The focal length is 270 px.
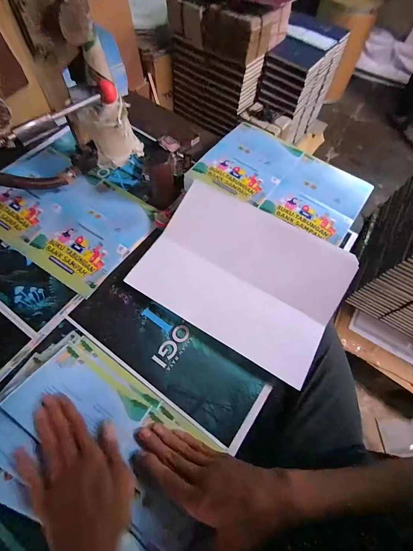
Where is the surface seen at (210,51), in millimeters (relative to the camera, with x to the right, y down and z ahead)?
(16, -1020, 1242)

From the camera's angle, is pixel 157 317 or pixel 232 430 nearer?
pixel 232 430

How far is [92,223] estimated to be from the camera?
0.49 metres

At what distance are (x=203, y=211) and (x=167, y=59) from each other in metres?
1.31

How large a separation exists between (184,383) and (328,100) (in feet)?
8.00

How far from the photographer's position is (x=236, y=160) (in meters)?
0.54

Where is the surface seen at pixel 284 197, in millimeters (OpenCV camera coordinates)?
(144, -144, 508)

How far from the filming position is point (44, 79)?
0.34 metres

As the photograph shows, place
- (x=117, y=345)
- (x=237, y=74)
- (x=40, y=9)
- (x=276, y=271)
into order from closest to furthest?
(x=40, y=9) → (x=117, y=345) → (x=276, y=271) → (x=237, y=74)

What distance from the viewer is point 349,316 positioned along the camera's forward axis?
115.7 cm

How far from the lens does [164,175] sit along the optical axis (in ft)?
1.81

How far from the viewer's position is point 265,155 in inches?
21.69

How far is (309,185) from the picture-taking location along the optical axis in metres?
0.53

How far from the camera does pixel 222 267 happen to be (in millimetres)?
463

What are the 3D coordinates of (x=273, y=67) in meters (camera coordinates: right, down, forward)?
(0.306, -0.950, 1.248)

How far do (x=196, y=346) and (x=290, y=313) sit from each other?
0.16m

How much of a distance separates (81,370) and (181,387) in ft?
0.47

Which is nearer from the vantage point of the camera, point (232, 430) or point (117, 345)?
point (232, 430)

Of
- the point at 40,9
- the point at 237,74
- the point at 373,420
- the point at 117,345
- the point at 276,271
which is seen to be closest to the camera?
the point at 40,9

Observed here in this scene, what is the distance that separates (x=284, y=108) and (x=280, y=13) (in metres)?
0.35

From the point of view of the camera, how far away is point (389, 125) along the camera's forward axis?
1936 mm

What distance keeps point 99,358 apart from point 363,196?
0.54 m

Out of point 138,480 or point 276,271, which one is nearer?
point 138,480
